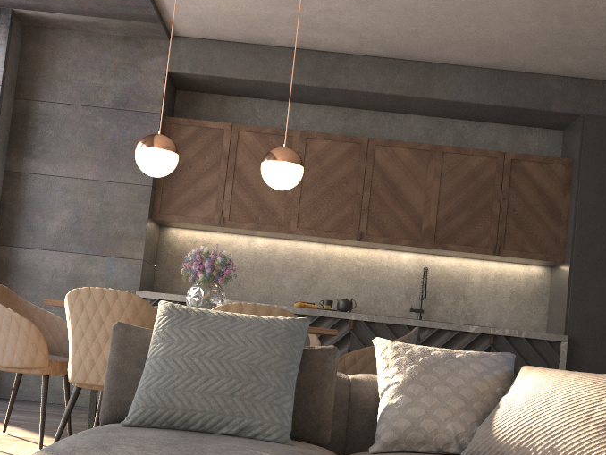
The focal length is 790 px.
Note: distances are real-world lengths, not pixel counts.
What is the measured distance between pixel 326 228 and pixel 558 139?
221 centimetres

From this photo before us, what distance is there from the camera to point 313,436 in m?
2.60

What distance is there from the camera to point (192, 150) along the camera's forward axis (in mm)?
6588

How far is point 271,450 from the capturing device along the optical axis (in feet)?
7.13

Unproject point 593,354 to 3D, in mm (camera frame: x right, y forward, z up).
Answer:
(2300, 6140, -1002)

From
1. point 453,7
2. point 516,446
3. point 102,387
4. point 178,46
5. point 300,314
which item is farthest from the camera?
point 178,46

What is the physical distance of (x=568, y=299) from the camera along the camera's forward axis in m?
6.23

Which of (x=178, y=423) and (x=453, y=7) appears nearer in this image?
(x=178, y=423)

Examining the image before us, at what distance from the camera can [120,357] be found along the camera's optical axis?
265cm

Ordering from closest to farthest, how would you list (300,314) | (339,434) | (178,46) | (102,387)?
(339,434)
(102,387)
(300,314)
(178,46)

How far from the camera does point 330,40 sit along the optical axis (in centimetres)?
632

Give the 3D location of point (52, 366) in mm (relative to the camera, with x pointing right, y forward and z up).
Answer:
(-1297, 4066, -718)

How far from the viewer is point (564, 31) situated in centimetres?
566

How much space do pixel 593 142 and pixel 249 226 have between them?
2.85 meters

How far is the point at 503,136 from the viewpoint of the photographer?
22.7 ft

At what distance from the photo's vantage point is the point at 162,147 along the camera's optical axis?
4.34 m

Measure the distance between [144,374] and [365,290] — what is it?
439 centimetres

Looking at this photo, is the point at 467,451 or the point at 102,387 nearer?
the point at 467,451

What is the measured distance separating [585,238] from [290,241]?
2.43m

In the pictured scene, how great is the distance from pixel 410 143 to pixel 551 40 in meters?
1.35

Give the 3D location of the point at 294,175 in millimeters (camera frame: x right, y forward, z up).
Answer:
(-45, 4339, 280)

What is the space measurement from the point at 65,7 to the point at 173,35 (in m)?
0.87
